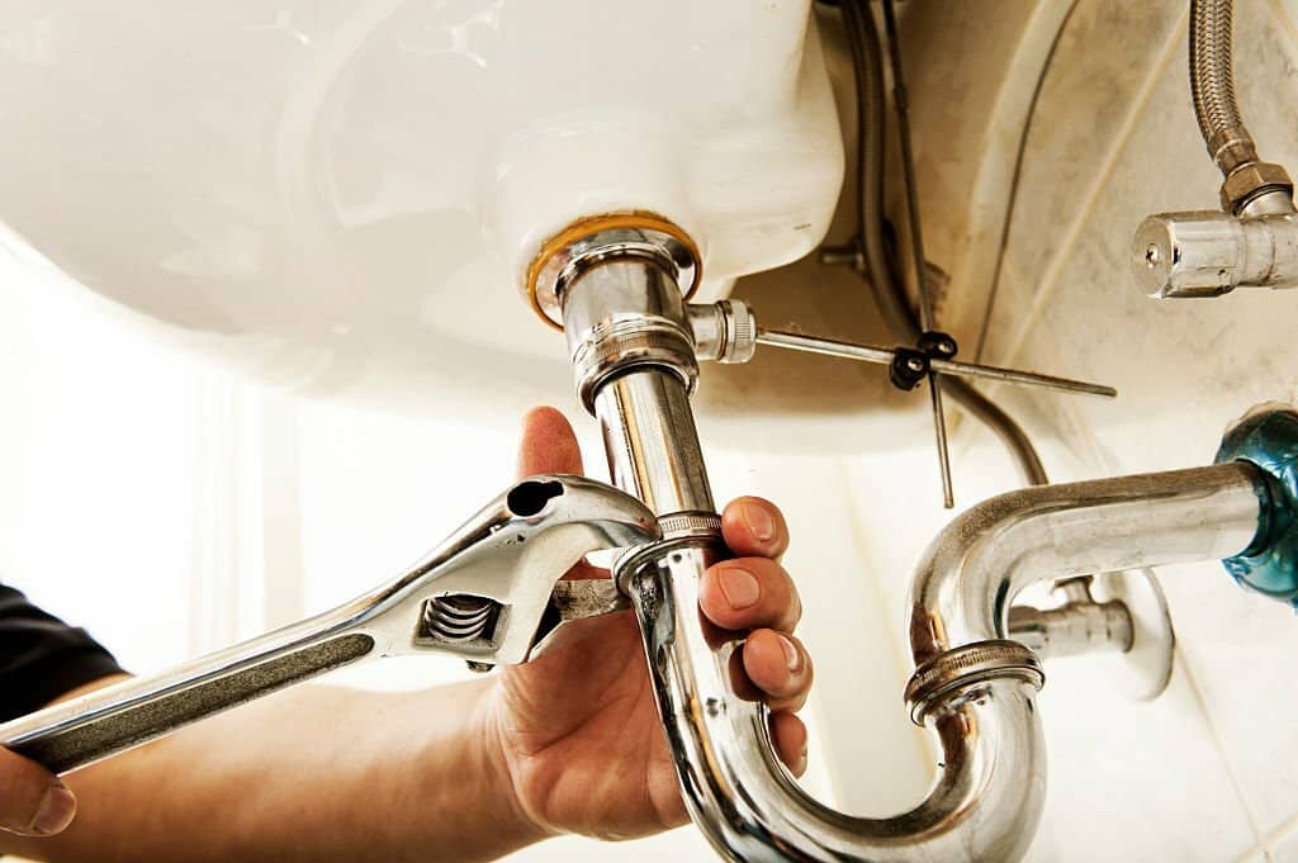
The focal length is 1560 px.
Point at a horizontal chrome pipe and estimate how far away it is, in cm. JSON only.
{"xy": [1074, 543], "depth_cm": 54.8}
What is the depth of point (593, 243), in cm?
59.4
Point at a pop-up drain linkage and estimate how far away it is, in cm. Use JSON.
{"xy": [904, 363], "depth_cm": 67.2}
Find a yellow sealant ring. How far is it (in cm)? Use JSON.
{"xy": [596, 227], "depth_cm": 59.4}
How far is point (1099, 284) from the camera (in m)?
0.666
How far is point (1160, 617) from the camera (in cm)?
65.0
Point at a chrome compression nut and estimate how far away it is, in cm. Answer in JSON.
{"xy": [970, 672], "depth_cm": 50.9}
